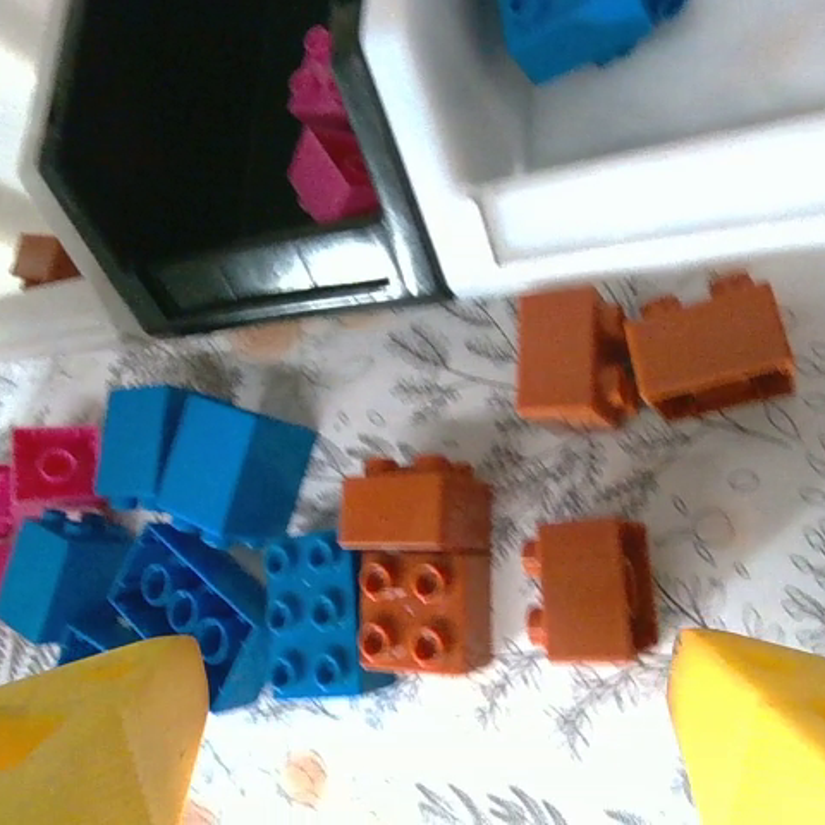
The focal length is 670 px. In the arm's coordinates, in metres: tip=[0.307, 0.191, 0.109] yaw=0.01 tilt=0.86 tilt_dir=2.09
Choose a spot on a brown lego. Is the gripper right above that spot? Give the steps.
Brown lego: at (590, 566)
Spot straight below the gripper: (578, 642)
Error right in the image ≈ 0.004 m
Error up in the image ≈ 0.016 m
Image right, in the arm's axes = (cos(yaw), sin(yaw)) = (cos(0.01), sin(0.01)) = (1.000, 0.010)
Image up, in the arm's axes = (-sin(yaw), cos(yaw)) = (-0.010, 1.000)
Move = error right * image right + error up * image up = 0.004 * (1.000, 0.010) + 0.016 * (-0.010, 1.000) = (0.004, 0.016) m
Target = tip + move = (0.307, 0.191) + (0.004, 0.016) = (0.311, 0.207) m
Distance to move = sqrt(0.004^2 + 0.016^2) = 0.016 m
Lined up (within 0.02 m)? 0.016 < 0.02, so yes
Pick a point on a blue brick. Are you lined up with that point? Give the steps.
Blue brick: at (236, 468)
Spot straight below the gripper: (578, 642)
Error right in the image ≈ -0.103 m
Error up in the image ≈ 0.049 m
Image right, in the arm's axes = (cos(yaw), sin(yaw)) = (cos(0.01), sin(0.01)) = (1.000, 0.010)
Image up, in the arm's axes = (-sin(yaw), cos(yaw)) = (-0.010, 1.000)
Move = error right * image right + error up * image up = -0.103 * (1.000, 0.010) + 0.049 * (-0.010, 1.000) = (-0.103, 0.048) m
Target = tip + move = (0.307, 0.191) + (-0.103, 0.048) = (0.204, 0.239) m
Distance to move = sqrt((-0.103)^2 + 0.048^2) = 0.114 m
Lined up (within 0.02 m)? 0.114 >= 0.02, so no
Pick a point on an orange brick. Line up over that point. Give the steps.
Orange brick: at (421, 600)
Spot straight below the gripper: (578, 642)
Error right in the image ≈ -0.046 m
Error up in the image ≈ 0.009 m
Image right, in the arm's axes = (cos(yaw), sin(yaw)) = (cos(0.01), sin(0.01)) = (1.000, 0.010)
Image up, in the arm's axes = (-sin(yaw), cos(yaw)) = (-0.010, 1.000)
Move = error right * image right + error up * image up = -0.046 * (1.000, 0.010) + 0.009 * (-0.010, 1.000) = (-0.046, 0.009) m
Target = tip + move = (0.307, 0.191) + (-0.046, 0.009) = (0.261, 0.200) m
Distance to move = sqrt((-0.046)^2 + 0.009^2) = 0.047 m
Lined up already (within 0.02 m)? 0.047 >= 0.02, so no
